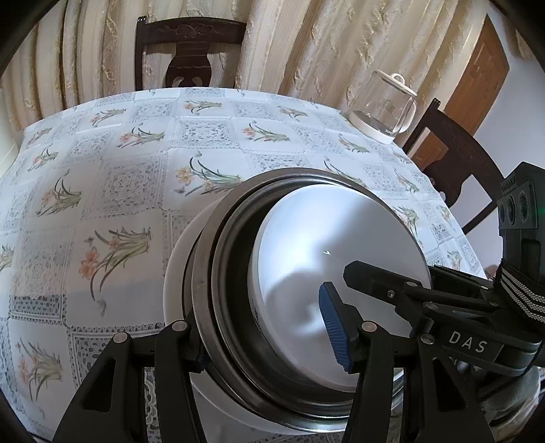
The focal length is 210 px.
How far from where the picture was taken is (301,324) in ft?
0.40

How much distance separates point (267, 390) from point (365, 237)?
0.12 meters

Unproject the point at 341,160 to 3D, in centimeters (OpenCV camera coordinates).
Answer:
(12.2, -12.5, 34.5)

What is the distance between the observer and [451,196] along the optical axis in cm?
50.2

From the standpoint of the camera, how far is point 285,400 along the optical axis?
66 millimetres

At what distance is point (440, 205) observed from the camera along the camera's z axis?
39.4 centimetres

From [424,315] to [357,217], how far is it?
0.263ft

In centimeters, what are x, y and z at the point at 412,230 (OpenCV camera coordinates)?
(22.7, -0.1, 28.7)

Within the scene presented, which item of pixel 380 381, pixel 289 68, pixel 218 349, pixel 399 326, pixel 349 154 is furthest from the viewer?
pixel 289 68

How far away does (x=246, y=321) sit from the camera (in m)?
0.08

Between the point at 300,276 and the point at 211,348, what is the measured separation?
79 mm

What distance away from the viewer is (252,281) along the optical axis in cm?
8.2

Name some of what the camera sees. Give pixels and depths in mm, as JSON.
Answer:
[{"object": "table", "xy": [119, 177], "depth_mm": 196}, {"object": "kettle", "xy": [385, 108], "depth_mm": 459}]

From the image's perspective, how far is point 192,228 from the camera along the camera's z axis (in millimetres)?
141

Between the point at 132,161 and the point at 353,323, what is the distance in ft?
0.94

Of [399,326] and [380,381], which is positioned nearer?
[380,381]

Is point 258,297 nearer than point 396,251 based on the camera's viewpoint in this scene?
Yes

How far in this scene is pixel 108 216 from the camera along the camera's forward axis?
165mm
